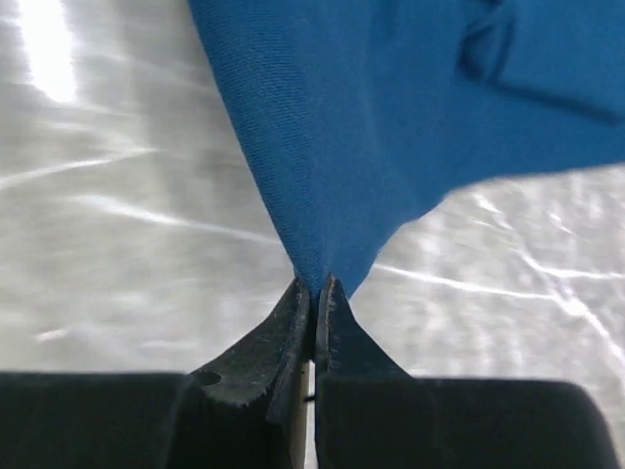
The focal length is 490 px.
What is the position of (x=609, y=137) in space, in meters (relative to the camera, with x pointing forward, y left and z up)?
(0.342, -0.218, 0.071)

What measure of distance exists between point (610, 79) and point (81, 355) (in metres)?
0.391

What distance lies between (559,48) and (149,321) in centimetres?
31.8

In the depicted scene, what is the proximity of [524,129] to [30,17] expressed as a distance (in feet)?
1.000

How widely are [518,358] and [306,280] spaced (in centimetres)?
28.2

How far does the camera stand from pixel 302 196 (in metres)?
0.158

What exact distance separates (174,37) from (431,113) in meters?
0.159

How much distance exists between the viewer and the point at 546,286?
0.355 meters

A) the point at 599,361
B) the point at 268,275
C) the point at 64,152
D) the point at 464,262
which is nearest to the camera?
the point at 64,152

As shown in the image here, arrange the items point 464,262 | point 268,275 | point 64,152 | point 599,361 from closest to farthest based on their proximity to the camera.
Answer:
point 64,152 < point 268,275 < point 464,262 < point 599,361

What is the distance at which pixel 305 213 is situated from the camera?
0.159 meters

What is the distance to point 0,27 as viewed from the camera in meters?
0.255

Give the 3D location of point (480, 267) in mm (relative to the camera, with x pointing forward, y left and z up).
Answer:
(340, -120, -24)

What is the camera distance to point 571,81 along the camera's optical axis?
0.319 metres

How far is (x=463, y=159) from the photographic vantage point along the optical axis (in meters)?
0.318

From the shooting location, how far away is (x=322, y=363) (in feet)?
0.274

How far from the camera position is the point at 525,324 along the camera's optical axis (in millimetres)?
356

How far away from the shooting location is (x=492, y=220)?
1.100 ft

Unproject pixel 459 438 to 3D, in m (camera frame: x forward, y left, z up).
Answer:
(0.031, -0.010, -0.013)

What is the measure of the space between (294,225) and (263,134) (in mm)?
31

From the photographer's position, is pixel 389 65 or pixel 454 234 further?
pixel 454 234

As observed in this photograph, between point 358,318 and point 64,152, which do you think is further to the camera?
point 358,318

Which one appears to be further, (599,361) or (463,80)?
(599,361)
